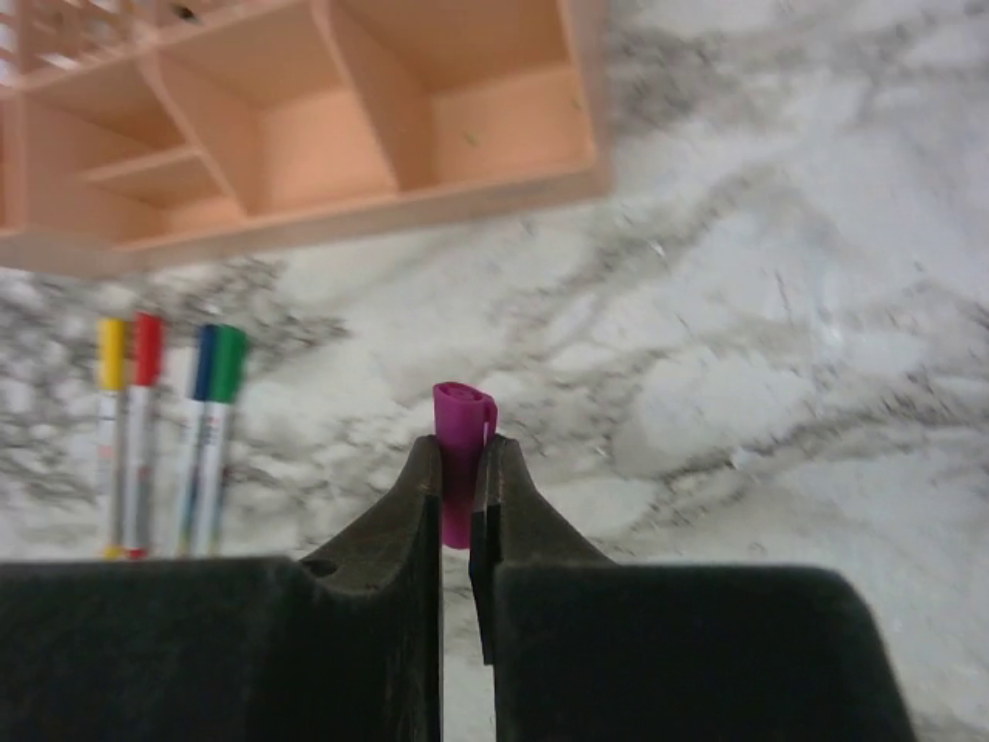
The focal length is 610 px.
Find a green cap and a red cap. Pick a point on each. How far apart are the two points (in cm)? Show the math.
Green cap: at (232, 340), depth ≈ 31.8 cm
Red cap: at (149, 328), depth ≈ 34.0 cm
Offset in the image plane ≈ 5.8 cm
Depth offset = 34.0 − 31.8 = 2.2 cm
Total distance = √(offset in the image plane² + depth offset²) = √(5.8² + 2.2²) = 6.2 cm
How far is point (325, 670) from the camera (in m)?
0.039
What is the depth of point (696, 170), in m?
0.248
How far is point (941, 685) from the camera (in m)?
0.218
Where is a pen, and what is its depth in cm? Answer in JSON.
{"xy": [187, 498], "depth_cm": 33.2}
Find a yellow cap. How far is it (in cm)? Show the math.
Location: (112, 328)
Edges: (112, 319), (112, 388)
Apparent size = 388 − 319 = 69 px
Physical size ≈ 4.0 cm
Distance = focal length × physical size ÷ apparent size = 610 × 4.0 ÷ 69 = 35.4 cm
